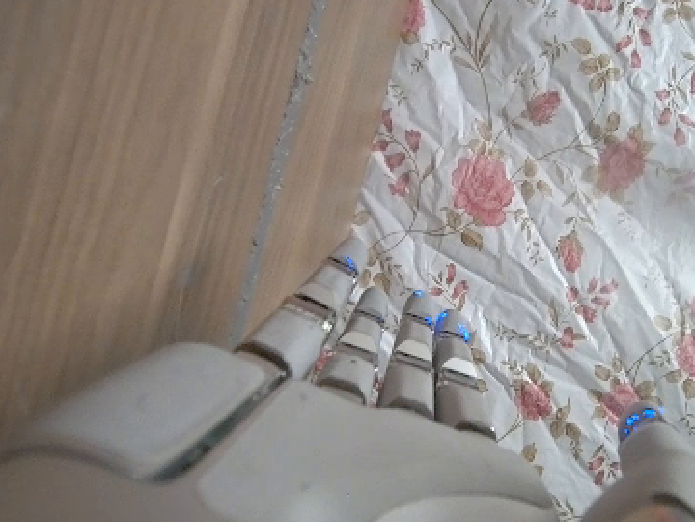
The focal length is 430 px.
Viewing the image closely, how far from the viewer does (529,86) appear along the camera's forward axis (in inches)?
19.87

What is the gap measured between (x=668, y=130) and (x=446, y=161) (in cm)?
27.2

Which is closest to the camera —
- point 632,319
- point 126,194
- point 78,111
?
point 78,111

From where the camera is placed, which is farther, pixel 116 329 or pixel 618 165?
pixel 618 165

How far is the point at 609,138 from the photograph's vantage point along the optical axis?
48.2 centimetres

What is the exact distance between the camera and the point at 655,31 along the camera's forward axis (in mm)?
472

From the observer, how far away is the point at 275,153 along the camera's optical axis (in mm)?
268

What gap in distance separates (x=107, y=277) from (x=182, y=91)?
0.214 feet

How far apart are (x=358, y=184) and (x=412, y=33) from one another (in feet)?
0.602

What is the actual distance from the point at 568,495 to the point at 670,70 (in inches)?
19.73

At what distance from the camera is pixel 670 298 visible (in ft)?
1.502

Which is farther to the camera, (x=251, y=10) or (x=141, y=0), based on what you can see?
(x=251, y=10)

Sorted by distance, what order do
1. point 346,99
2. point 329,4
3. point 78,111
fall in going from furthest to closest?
point 346,99, point 329,4, point 78,111

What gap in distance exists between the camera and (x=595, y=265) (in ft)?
1.567

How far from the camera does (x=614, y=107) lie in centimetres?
47.8

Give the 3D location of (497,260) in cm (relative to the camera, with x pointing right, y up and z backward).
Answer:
(18.2, 0.2, -50.0)

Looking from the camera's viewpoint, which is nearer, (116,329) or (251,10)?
(116,329)

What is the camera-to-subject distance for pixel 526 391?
0.485 meters

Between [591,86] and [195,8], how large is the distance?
47.4cm

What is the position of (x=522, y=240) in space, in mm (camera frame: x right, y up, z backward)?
(212, 24, -496)

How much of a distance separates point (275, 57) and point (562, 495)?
52.7 centimetres

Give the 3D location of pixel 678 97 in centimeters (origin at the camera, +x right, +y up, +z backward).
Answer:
(39.8, 18.6, -46.4)

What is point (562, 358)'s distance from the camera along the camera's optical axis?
0.479 m
